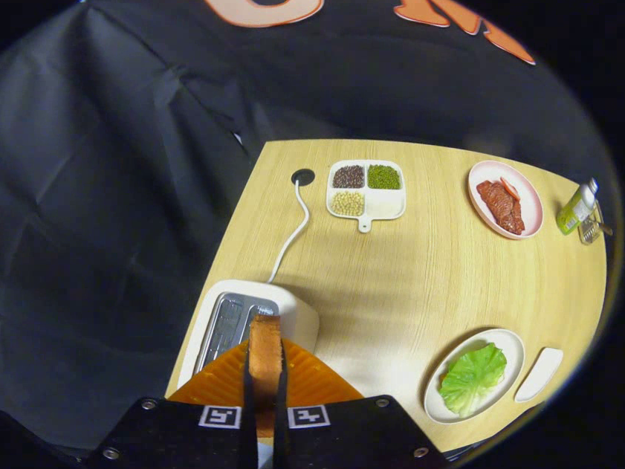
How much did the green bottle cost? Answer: I can't tell its price from the photo.
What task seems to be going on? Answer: The gripper seems to be moving a slice of bread into or out of the toaster.
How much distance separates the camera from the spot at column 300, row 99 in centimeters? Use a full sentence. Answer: The distance from the camera to the spot at column 300, row 99 comes out to 62.3 centimetres.
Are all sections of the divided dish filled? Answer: No, three sections hold beans or grains and one is empty.
